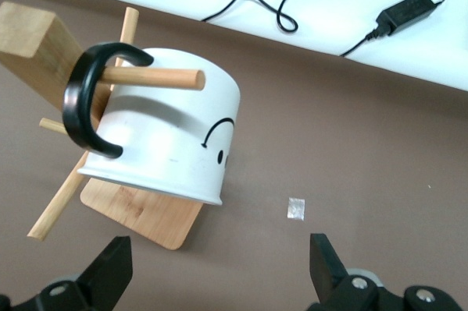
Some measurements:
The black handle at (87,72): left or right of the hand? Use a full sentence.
In the photo, the black handle at (87,72) is found to the left of the gripper.
